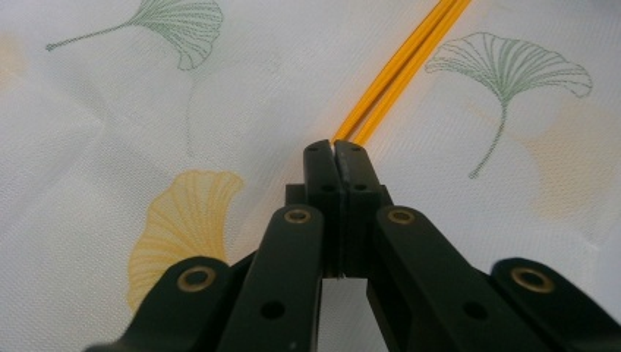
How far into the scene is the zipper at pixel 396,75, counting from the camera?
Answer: Approximately 5.0 inches
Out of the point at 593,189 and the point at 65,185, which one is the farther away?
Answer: The point at 593,189
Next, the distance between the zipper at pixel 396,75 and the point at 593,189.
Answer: Approximately 3.6 inches
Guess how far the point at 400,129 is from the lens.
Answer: Approximately 4.7 inches
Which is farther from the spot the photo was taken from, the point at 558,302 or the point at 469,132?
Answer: The point at 469,132
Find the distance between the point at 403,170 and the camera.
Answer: Approximately 4.6 inches
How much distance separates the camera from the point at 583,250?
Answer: Approximately 4.7 inches
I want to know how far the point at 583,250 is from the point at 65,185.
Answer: Approximately 7.2 inches
